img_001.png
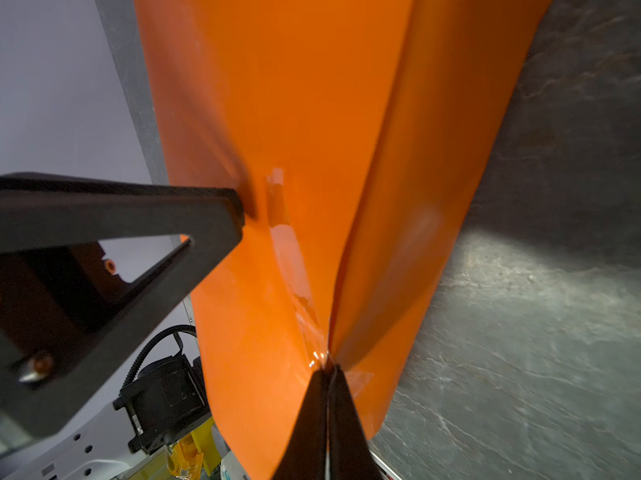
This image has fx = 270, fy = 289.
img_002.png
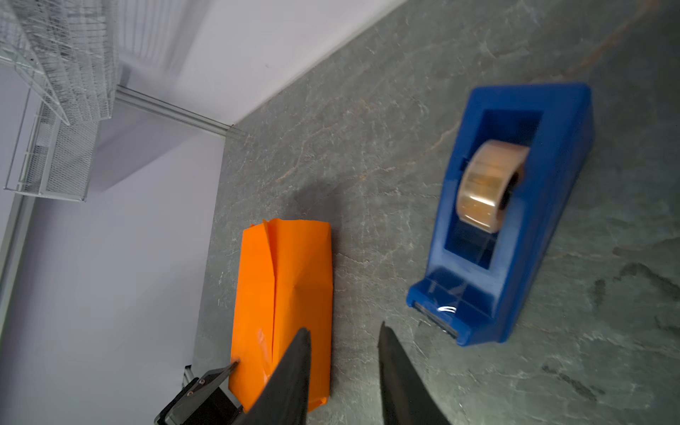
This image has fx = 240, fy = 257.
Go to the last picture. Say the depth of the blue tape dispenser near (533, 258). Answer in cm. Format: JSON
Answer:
{"estimate_cm": 14.6}
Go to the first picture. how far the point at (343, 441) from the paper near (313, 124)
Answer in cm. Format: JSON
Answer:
{"estimate_cm": 6.9}
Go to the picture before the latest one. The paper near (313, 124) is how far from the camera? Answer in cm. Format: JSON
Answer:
{"estimate_cm": 6.2}
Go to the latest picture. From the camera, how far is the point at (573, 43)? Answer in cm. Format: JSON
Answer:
{"estimate_cm": 17.2}
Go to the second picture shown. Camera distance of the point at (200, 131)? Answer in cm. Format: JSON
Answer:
{"estimate_cm": 78.3}
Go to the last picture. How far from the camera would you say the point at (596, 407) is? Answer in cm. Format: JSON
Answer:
{"estimate_cm": 14.1}
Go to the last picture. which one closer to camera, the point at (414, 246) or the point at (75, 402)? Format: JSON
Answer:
{"estimate": "point at (414, 246)"}
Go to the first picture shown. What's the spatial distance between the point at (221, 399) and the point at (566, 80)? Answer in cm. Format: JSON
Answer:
{"estimate_cm": 20.8}
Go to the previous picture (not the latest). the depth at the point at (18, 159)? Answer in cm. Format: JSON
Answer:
{"estimate_cm": 42.5}
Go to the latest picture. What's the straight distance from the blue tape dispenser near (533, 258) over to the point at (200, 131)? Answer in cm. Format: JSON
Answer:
{"estimate_cm": 90.2}
